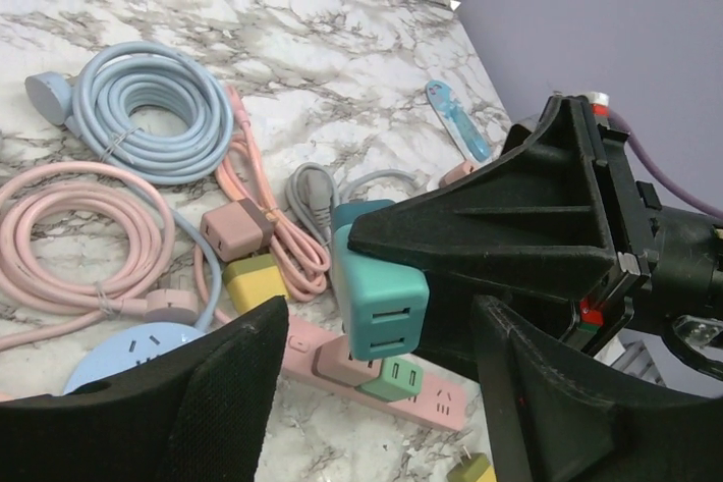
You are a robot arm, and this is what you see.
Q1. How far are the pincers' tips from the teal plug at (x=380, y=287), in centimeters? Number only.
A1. 1.5

